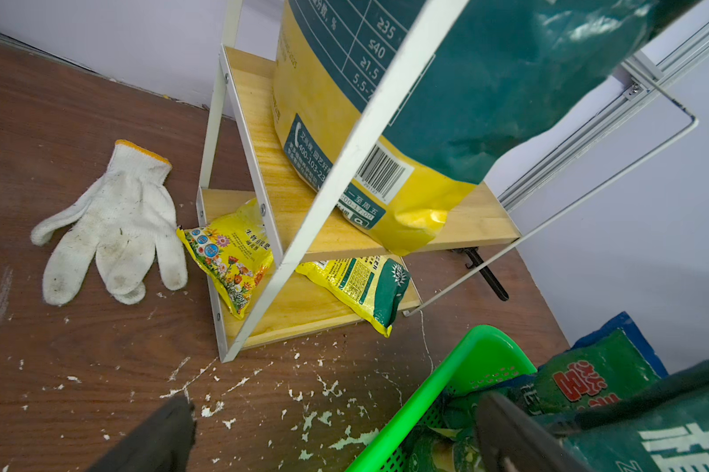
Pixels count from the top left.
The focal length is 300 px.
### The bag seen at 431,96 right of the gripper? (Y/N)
Y

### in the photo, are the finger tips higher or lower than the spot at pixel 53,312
lower

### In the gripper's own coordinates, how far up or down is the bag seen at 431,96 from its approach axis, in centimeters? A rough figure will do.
up 8 centimeters

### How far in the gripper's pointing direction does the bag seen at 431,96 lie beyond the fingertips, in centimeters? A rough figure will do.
7 centimeters

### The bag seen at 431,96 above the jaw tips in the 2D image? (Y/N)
Y

